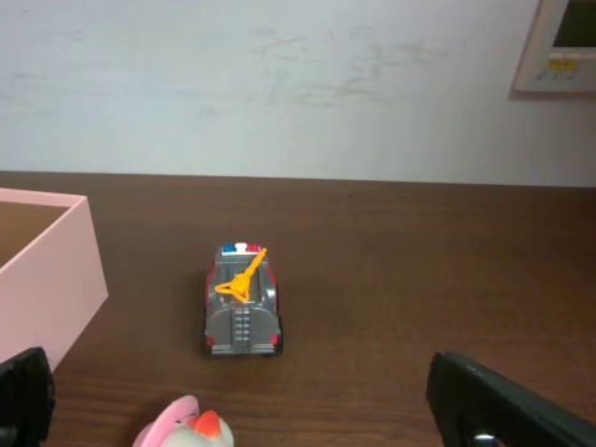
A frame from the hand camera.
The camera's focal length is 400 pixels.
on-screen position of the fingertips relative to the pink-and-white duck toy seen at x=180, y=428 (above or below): above
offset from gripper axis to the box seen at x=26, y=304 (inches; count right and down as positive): (-6, 3)
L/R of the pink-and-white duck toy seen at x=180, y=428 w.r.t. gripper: left
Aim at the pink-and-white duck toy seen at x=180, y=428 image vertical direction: down
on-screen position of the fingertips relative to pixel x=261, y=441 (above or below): above
